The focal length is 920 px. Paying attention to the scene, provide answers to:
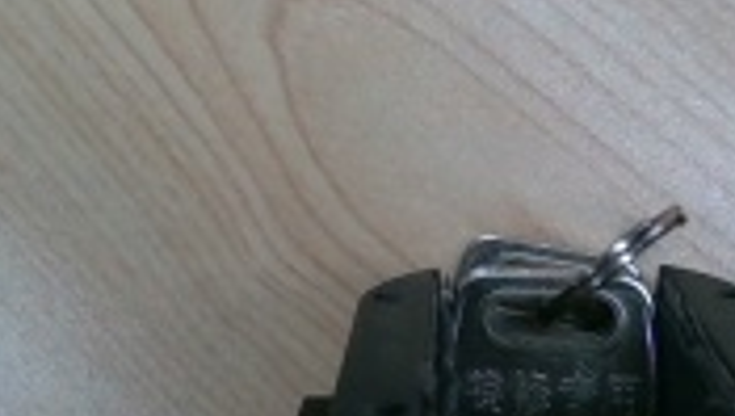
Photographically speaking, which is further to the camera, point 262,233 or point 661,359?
point 262,233

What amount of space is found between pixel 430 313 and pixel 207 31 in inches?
2.11

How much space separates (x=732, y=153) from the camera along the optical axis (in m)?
0.110

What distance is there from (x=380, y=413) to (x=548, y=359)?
0.065 feet

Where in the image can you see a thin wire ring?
(627, 241)

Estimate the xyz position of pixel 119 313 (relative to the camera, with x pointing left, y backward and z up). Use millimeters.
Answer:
(31, -119, -14)

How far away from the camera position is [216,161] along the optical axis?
119mm

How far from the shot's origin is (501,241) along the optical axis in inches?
4.36

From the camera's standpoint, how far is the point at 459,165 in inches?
4.50

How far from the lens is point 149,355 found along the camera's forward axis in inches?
4.63

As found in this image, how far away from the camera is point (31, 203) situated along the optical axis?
0.399 feet

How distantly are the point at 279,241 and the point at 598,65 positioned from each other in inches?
1.79

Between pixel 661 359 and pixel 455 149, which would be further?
pixel 455 149

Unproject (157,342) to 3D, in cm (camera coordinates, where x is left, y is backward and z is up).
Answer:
(2.6, -11.8, -1.7)

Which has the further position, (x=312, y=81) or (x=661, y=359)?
(x=312, y=81)

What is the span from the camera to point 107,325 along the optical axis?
11.9 cm

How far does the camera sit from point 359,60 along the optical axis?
0.117 m

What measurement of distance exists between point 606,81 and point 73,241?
70 millimetres
